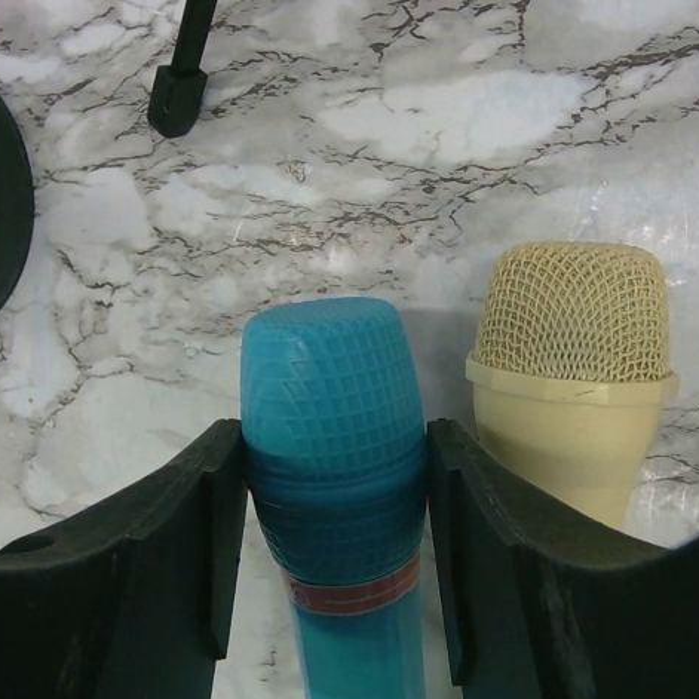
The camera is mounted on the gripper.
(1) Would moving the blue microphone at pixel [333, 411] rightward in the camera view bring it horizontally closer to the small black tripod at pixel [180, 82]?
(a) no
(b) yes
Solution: a
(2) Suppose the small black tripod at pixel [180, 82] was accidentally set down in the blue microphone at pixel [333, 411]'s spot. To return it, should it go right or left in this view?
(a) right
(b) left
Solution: b
